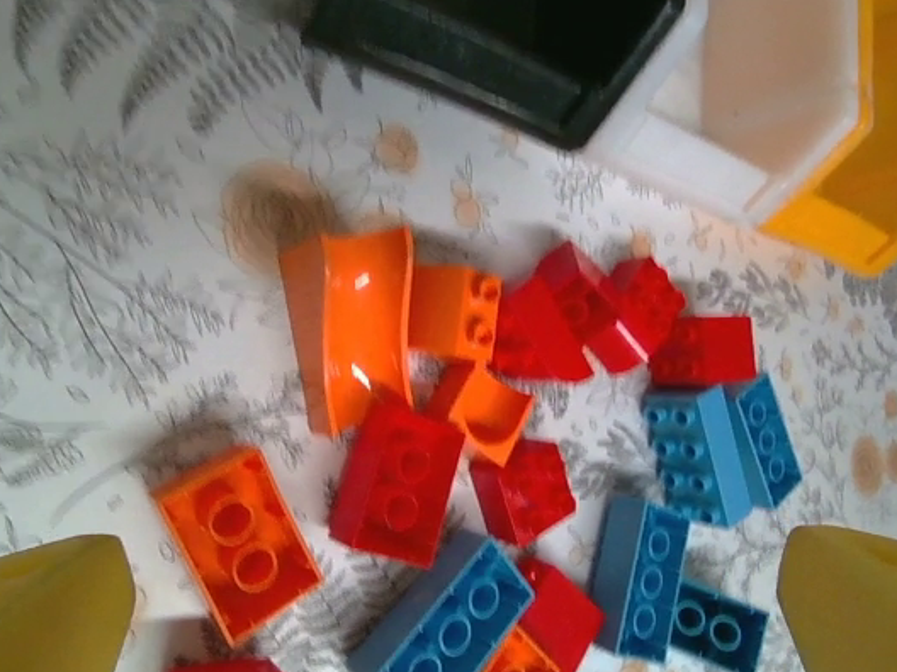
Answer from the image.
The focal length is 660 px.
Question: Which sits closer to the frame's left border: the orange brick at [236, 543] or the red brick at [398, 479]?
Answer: The orange brick.

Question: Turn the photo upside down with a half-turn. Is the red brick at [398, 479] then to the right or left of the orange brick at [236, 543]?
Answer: Left.

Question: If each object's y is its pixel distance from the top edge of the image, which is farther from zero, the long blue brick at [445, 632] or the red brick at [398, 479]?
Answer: The long blue brick.

